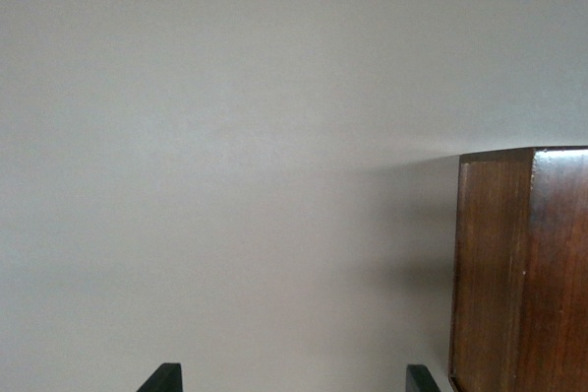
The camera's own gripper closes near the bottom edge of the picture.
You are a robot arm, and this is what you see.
- Must the jaws be moved left so they line up with the dark wooden box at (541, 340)?
- no
- If the hand keeps moving straight where it points, how far until the fingertips are level with the dark wooden box? Report lengths in metres. Round it.
- 0.20 metres
